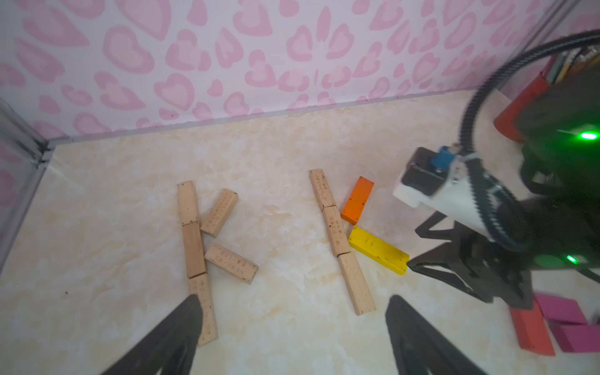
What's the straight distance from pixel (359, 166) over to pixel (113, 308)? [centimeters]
approximately 44.0 cm

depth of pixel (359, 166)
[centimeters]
approximately 42.5 cm

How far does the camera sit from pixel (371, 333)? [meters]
approximately 0.275 m

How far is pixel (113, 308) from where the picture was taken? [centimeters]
approximately 27.2 cm

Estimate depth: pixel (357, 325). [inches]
approximately 11.0 in

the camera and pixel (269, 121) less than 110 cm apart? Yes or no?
yes

